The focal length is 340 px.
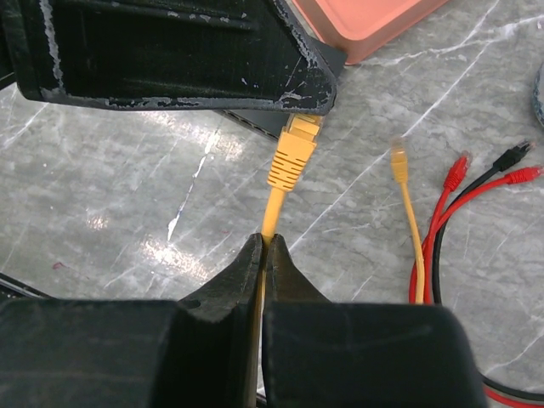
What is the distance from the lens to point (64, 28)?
7.7 cm

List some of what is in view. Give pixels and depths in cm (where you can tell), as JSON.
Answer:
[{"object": "yellow cable", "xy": [272, 208]}, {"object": "yellow plug", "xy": [294, 146], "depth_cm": 12.4}]

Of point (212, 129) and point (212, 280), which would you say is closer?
point (212, 280)

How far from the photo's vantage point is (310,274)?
0.33 m

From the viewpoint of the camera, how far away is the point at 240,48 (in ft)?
0.32

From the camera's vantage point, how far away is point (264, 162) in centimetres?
33.4

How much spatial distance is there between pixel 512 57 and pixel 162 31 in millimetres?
376

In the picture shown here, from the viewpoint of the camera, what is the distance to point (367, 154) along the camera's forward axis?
332 mm

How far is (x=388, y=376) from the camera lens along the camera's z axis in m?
0.03

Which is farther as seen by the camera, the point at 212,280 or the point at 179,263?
the point at 179,263

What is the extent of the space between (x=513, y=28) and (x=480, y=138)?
0.12m

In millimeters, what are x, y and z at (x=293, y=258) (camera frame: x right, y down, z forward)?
(15, 55, 328)

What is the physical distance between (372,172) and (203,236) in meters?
0.18

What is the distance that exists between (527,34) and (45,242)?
53.2cm

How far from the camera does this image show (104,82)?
9.0 cm

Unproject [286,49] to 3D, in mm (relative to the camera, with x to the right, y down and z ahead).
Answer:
(2, -46, 101)

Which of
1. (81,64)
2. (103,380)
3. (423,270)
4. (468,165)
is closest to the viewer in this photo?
(103,380)

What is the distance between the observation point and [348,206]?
0.33 m
